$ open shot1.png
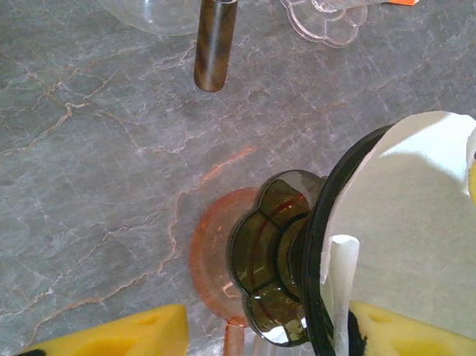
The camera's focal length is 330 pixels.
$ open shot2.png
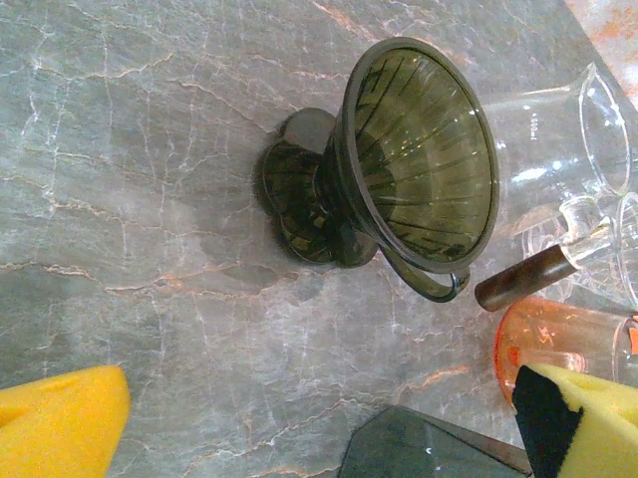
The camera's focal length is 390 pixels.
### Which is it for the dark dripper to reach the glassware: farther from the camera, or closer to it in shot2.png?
farther

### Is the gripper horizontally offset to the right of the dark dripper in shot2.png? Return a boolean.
false

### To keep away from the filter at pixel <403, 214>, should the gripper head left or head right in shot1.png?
left

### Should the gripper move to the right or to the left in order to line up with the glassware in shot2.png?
right

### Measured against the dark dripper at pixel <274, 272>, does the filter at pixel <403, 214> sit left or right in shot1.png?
right

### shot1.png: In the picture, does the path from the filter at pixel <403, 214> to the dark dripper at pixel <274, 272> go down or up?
down

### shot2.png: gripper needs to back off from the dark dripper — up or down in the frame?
down

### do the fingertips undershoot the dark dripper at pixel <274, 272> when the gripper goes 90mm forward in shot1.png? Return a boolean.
false

